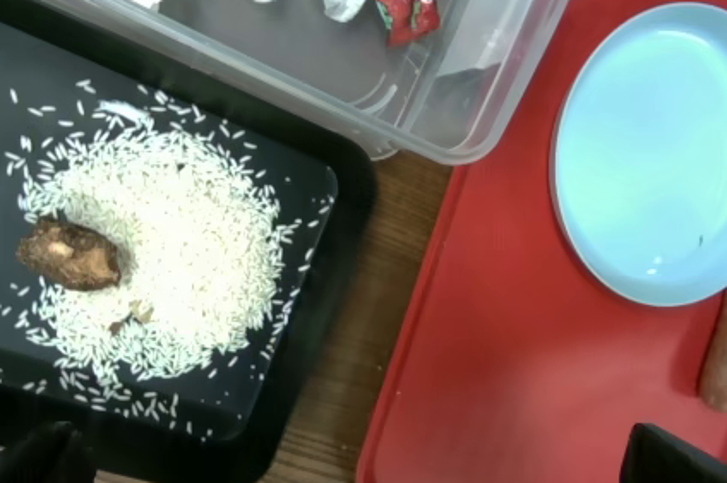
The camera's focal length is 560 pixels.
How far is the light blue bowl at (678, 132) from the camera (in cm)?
34.7
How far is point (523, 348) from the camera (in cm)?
35.2
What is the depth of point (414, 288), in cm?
32.3
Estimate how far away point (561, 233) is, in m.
0.348
